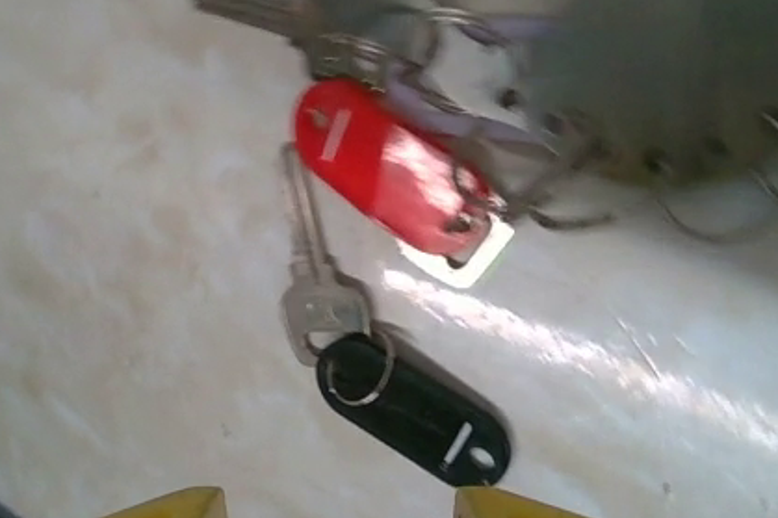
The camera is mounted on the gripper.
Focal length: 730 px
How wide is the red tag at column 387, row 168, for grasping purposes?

0.021 m.

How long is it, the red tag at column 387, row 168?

0.048 m.

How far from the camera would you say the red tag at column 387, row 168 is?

0.150 m.

